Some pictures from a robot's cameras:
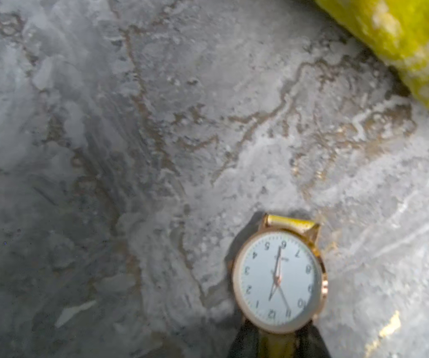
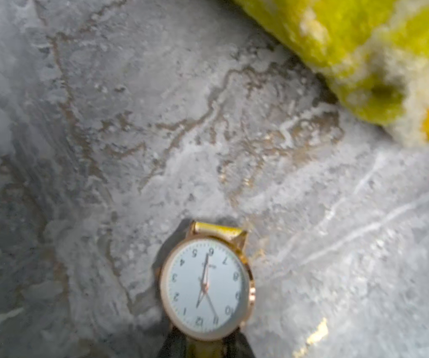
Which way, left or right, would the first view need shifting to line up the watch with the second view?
left
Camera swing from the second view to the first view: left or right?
left
